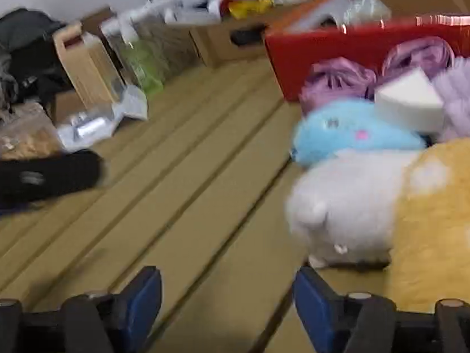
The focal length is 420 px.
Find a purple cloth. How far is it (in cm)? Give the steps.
Location: (337, 78)
Edge pixels: (300, 91), (375, 72)
Size in pixels = sqrt((375 - 300)**2 + (91 - 72)**2) = 77 px
Actual size ~ 6.3 cm
Depth = focal length * actual size / size in pixels = 420 * 6.3 / 77 = 34.4 cm
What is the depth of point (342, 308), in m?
0.101
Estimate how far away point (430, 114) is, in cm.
22.6
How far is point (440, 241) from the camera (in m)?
0.140
